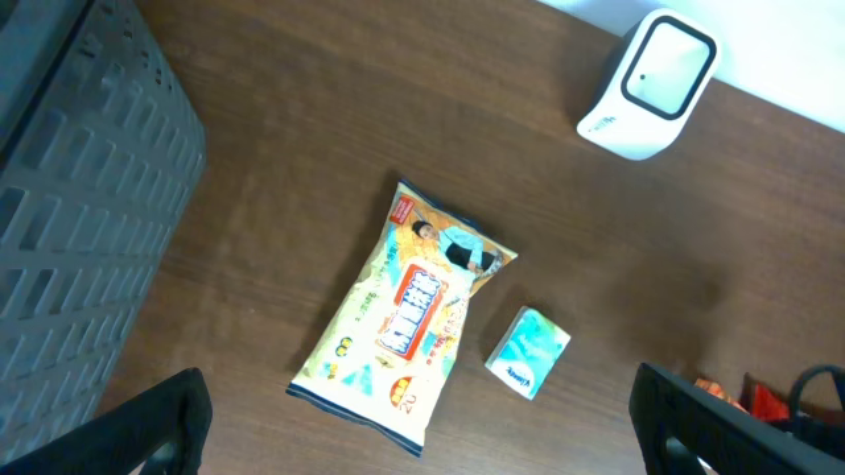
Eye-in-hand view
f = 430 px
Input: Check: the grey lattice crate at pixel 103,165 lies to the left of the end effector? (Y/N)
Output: Y
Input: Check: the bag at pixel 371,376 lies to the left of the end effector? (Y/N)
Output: Y
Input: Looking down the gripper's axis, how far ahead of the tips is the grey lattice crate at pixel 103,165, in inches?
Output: Roughly 6.2in.
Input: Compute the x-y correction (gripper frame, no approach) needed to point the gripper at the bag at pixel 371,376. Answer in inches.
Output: Move the gripper 1.9in left and 8.5in down.
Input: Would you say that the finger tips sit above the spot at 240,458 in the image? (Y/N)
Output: Y.
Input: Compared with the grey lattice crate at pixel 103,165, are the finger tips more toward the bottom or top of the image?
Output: The finger tips are nearer the bottom of the image than the grey lattice crate at pixel 103,165.
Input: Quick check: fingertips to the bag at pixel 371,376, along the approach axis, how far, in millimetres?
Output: 227mm along the approach axis.
